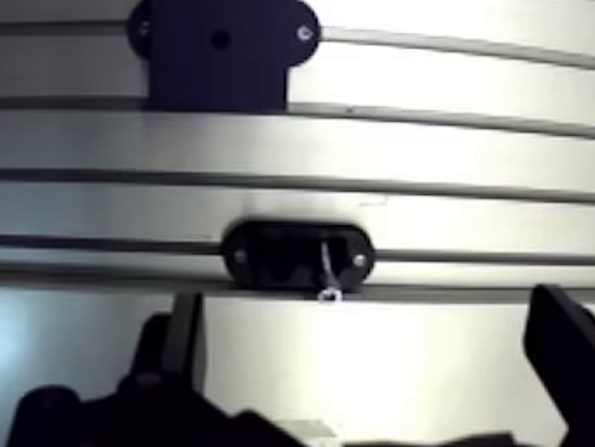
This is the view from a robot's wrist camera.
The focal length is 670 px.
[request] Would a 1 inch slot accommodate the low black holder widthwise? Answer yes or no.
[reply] no
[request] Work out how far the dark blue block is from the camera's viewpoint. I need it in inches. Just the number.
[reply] 13.5
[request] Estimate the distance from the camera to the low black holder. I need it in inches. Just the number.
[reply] 17.7
